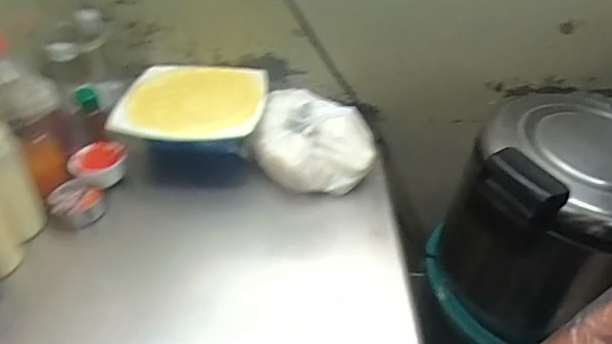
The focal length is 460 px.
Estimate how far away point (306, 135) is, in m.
0.788
